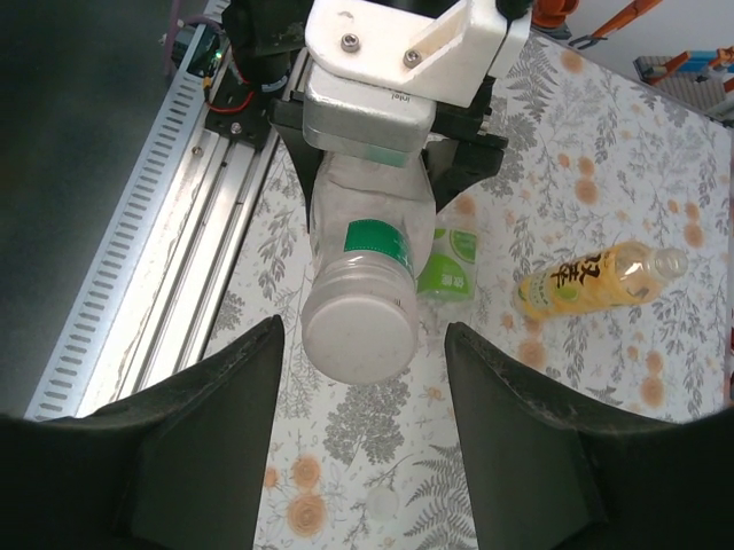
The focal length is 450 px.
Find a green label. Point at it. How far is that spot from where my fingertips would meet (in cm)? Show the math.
Where the fingertips would meet: pixel (363, 331), depth: about 14.9 cm
Green label: pixel (375, 235), depth: about 17.5 cm
Forward = object depth - fingertip depth = 17.5 - 14.9 = 2.6 cm
Right of the fingertips: about 0.4 cm
Down from the fingertips: about -3.4 cm
Straight-line distance = sqrt(forward^2 + right^2 + down^2) = sqrt(2.6^2 + 0.4^2 + (-3.4)^2) = 4.3 cm
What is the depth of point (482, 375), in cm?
10.2
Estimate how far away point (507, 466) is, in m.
0.084
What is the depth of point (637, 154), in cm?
69.9
